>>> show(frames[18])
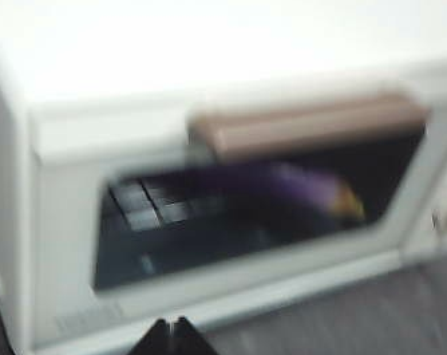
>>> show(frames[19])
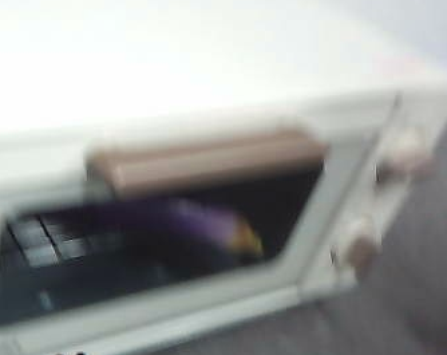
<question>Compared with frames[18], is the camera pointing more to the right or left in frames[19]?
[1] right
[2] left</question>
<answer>1</answer>
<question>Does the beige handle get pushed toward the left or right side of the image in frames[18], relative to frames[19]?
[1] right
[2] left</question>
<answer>1</answer>
